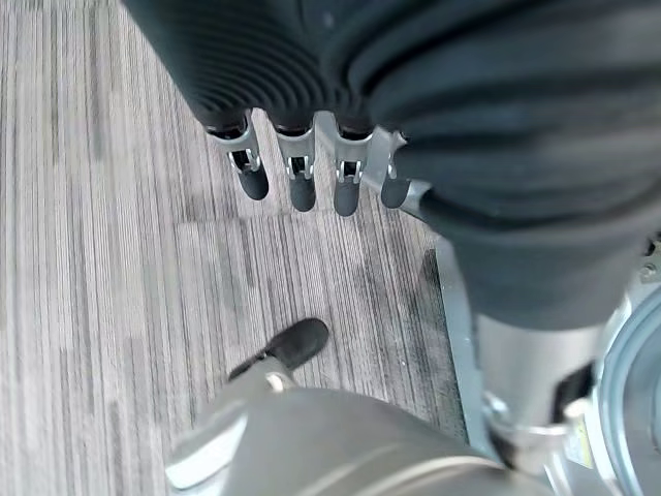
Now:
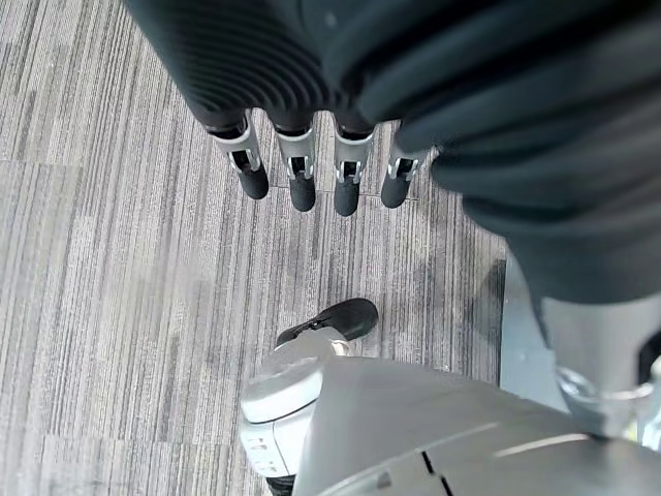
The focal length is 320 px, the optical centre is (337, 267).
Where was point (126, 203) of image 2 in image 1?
[29, 270]
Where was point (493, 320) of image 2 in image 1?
[436, 308]
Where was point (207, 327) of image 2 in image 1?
[147, 384]
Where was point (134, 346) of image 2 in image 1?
[69, 425]
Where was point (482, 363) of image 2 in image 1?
[435, 351]
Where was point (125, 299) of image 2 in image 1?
[48, 375]
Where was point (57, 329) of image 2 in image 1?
out of view
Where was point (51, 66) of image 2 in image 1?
out of view
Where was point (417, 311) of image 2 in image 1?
[365, 316]
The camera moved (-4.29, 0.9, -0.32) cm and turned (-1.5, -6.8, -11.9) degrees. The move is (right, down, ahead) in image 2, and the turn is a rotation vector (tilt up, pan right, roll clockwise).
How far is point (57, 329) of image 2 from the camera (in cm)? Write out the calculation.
Match in image 1: out of view, so can't triangulate
Estimated depth ≈ 51.7 cm
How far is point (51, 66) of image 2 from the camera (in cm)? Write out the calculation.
Match in image 1: out of view, so can't triangulate
Estimated depth ≈ 56.0 cm
